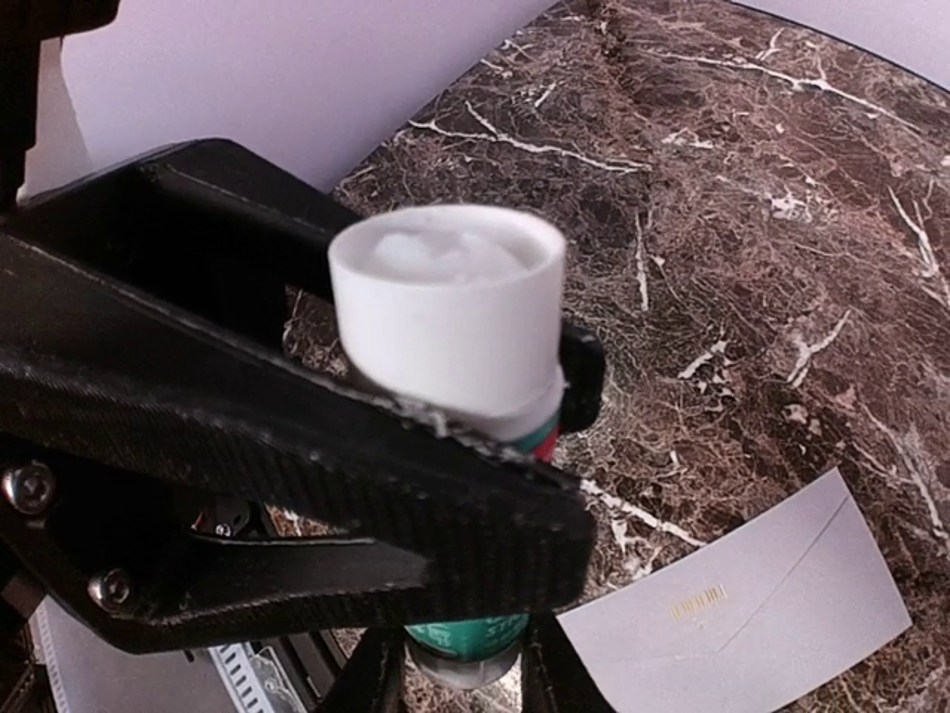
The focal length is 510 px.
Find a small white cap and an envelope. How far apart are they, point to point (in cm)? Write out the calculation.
Small white cap: pixel (447, 315), depth: about 4.2 cm
Envelope: pixel (780, 605), depth: about 22.1 cm
Offset across the image: about 22.7 cm
Depth offset = 22.1 - 4.2 = 17.9 cm
Total distance = sqrt(offset across the image^2 + depth offset^2) = sqrt(22.7^2 + 17.9^2) = 28.9 cm
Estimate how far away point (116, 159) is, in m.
0.397
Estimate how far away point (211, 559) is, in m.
0.063
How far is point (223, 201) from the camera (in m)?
0.067
